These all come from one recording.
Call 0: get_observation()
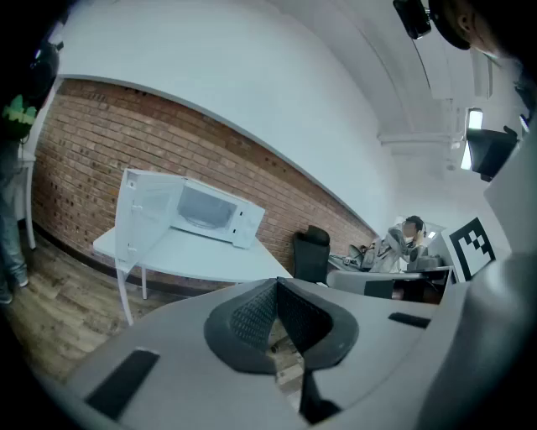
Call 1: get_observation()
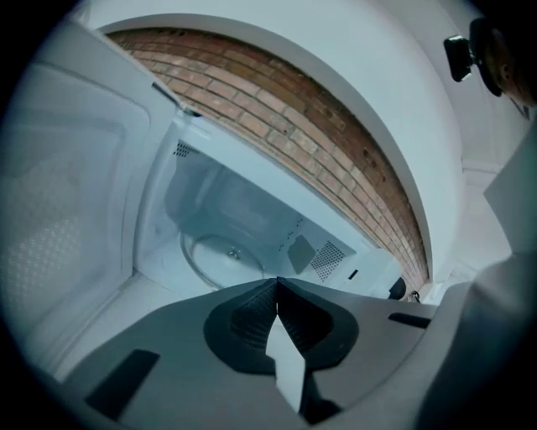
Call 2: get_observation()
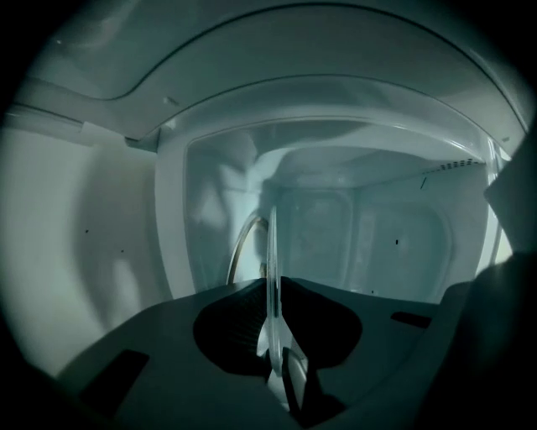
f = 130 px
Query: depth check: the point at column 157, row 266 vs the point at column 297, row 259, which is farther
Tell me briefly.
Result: Probably the point at column 297, row 259.
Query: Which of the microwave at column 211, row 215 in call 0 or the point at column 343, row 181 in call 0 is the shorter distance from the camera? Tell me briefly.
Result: Looks like the microwave at column 211, row 215 in call 0.
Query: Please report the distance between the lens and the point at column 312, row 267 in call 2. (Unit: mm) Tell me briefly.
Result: Depth: 281 mm.
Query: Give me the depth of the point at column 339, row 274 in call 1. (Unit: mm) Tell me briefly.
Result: About 187 mm from the camera.
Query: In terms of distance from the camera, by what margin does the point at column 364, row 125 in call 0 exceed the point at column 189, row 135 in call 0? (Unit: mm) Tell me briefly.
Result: Around 505 mm, I think.
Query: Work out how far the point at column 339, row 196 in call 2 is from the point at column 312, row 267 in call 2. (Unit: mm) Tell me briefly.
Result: Straight line: 175 mm.
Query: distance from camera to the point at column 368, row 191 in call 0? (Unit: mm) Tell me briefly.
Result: Roughly 1548 mm.
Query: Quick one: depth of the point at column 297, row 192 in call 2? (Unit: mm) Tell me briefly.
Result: That's 270 mm.
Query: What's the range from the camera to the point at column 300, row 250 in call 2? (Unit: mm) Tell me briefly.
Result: 283 mm, roughly.
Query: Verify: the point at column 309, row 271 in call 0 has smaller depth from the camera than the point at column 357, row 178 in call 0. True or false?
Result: True.
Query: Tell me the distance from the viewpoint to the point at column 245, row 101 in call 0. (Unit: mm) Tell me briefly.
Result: Its depth is about 667 mm.
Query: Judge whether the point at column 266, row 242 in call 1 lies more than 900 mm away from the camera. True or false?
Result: False.
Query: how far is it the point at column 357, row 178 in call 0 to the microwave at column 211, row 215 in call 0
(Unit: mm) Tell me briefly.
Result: approx 1607 mm
